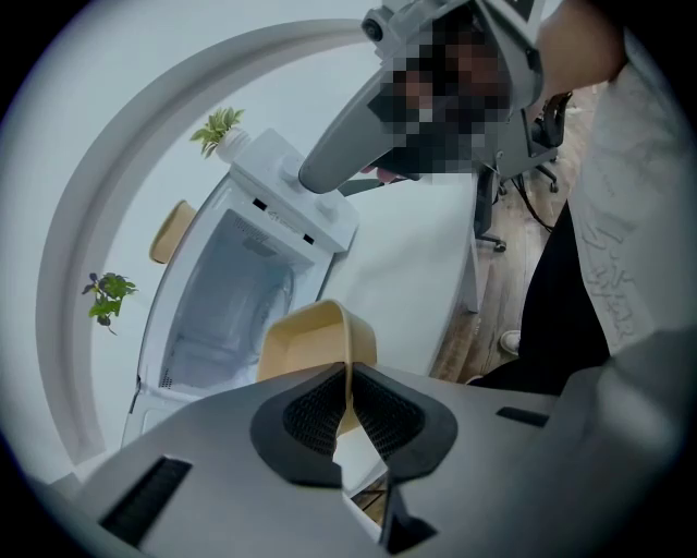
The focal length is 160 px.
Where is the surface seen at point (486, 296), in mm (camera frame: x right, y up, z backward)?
(715, -85, -697)

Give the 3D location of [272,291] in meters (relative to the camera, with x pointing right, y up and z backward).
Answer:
(-0.191, -0.028, -0.399)

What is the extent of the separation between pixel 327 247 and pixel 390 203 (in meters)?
0.16

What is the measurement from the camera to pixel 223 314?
405mm

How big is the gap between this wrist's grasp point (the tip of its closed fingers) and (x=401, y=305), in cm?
12.4

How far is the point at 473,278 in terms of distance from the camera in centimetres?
46.1

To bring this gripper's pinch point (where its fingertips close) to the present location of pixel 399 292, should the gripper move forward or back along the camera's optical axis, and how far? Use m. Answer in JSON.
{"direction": "forward", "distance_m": 0.114}

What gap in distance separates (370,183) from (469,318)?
787 millimetres

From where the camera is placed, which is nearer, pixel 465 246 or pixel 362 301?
pixel 465 246

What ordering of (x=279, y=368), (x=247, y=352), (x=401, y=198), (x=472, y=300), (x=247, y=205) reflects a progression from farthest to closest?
(x=472, y=300) → (x=247, y=352) → (x=401, y=198) → (x=247, y=205) → (x=279, y=368)

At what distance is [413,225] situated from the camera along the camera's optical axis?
10.11 inches

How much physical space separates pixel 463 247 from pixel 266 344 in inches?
10.94

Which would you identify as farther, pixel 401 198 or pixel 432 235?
pixel 401 198

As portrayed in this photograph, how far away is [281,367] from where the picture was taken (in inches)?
7.14

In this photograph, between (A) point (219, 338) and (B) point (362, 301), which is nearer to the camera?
(B) point (362, 301)

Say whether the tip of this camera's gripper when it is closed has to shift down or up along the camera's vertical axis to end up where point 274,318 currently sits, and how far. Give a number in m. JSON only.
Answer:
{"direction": "down", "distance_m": 0.031}

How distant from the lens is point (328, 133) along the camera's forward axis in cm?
6.7

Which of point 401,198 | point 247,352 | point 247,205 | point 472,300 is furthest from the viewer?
point 472,300

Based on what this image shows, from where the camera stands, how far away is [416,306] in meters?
0.20

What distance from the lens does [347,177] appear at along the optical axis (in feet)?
0.28

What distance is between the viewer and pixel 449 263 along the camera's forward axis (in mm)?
191

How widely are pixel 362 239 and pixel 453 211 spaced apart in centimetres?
17.6

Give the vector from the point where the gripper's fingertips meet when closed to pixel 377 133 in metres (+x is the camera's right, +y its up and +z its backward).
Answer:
(0.006, 0.123, 0.048)

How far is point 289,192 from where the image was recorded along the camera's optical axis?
0.23 metres

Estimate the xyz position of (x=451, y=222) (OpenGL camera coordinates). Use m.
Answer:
(0.152, 0.085, -0.210)

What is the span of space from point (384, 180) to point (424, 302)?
0.15 meters

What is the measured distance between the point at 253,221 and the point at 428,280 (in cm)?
26.6
